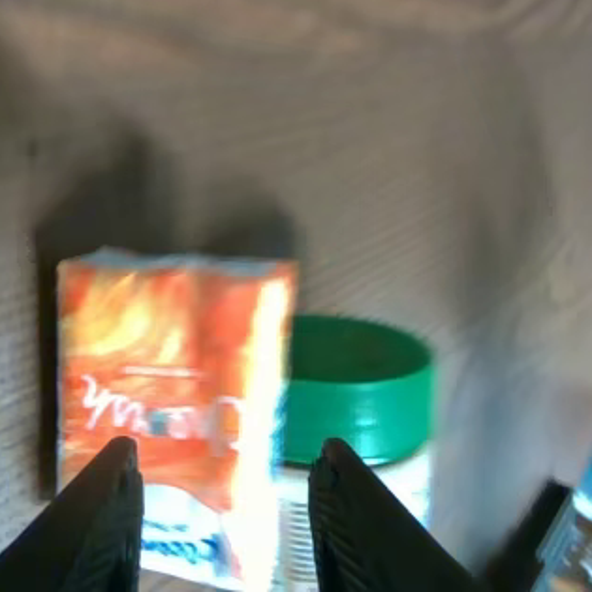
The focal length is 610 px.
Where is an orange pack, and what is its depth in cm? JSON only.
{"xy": [175, 320], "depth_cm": 13.3}
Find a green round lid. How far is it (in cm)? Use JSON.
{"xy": [359, 388], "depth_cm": 15.3}
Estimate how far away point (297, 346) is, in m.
0.179
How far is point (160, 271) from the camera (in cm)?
13.4
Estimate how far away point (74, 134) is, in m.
0.153
